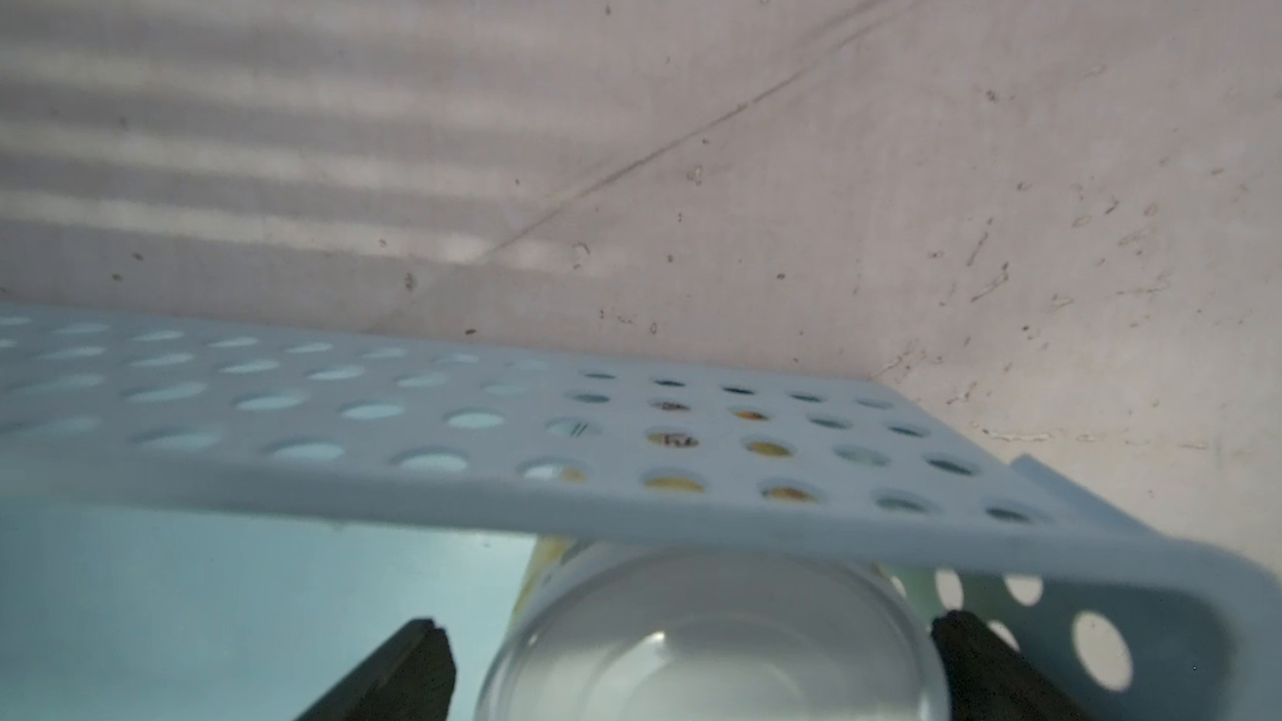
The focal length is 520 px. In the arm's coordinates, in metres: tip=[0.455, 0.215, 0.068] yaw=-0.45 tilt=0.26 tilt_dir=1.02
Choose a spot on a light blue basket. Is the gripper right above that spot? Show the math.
Light blue basket: pixel (149, 636)
Going straight down, the gripper lands at: (688, 643)
Offset right in the image ≈ -0.149 m
Offset up in the image ≈ -0.036 m
Image right, in the arm's axes = (cos(yaw), sin(yaw)) = (cos(-0.45), sin(-0.45)) = (0.900, -0.435)
Image up, in the arm's axes = (-sin(yaw), cos(yaw)) = (0.435, 0.900)
Move = offset right * image right + offset up * image up = -0.149 * (0.900, -0.435) + (-0.036) * (0.435, 0.900) = (-0.150, 0.032) m
Goal = tip + move = (0.455, 0.215) + (-0.150, 0.032) = (0.305, 0.247) m
Length of the move = sqrt((-0.150)^2 + 0.032^2) = 0.153 m
Lined up (within 0.02 m)? 0.153 >= 0.02, so no
